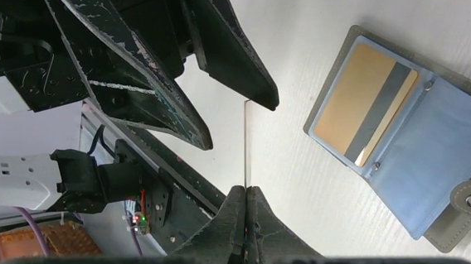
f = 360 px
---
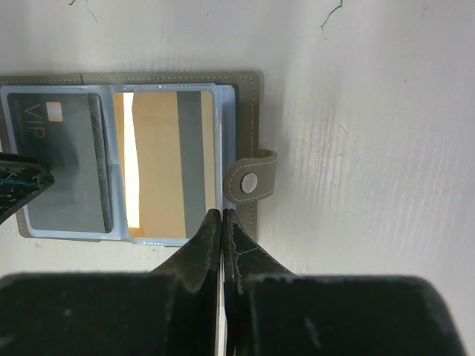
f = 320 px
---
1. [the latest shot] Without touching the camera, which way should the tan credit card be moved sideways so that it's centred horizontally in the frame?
Right.
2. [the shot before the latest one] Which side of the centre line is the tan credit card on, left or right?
Right.
